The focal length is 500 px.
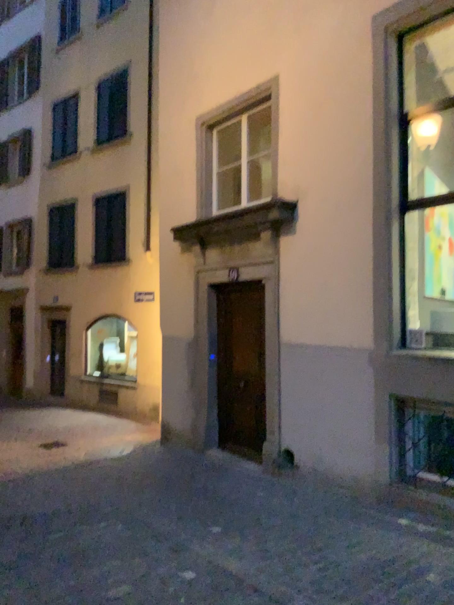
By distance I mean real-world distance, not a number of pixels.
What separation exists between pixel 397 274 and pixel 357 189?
3.03 ft

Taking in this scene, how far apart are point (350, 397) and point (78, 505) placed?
2718 mm

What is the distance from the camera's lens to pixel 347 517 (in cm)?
404

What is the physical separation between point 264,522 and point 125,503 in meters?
1.34

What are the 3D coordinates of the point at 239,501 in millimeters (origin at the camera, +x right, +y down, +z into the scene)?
(114, 1838, 4496)

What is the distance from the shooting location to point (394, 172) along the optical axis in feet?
15.2

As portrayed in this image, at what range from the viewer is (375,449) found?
15.5 ft

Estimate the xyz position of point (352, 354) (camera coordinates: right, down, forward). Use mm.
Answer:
(1222, 567, 4859)

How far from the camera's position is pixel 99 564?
131 inches

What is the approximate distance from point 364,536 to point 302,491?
107 cm

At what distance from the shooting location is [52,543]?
12.2 ft

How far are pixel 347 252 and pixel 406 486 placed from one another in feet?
7.27

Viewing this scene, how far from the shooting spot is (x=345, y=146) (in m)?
4.95

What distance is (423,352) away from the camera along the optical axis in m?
4.48

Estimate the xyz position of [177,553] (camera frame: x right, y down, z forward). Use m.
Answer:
(-0.34, 1.79, 3.49)

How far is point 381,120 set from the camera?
15.3ft

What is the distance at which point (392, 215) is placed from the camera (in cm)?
463
